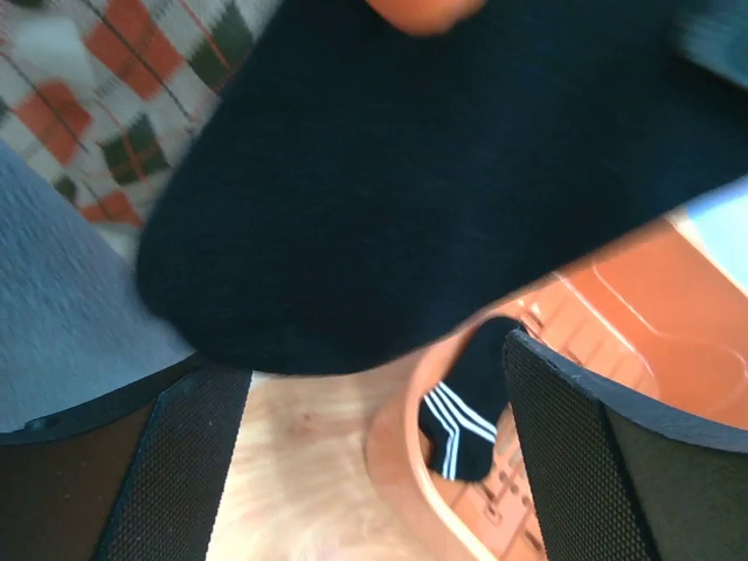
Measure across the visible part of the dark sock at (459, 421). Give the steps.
True span ≈ 16.2 cm
Endpoints: (445, 477), (485, 323)
Apparent span = √((485 - 445)² + (477 - 323)²) = 159 px
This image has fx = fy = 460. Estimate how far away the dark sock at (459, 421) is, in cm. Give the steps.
Depth = focal length × true span / apparent span = 460 × 16.2 / 159 = 46.9 cm
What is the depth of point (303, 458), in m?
0.41
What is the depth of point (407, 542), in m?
0.41
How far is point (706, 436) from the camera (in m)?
0.07
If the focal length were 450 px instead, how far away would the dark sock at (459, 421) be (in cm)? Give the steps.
Depth = focal length × true span / apparent span = 450 × 16.2 / 159 = 45.8 cm
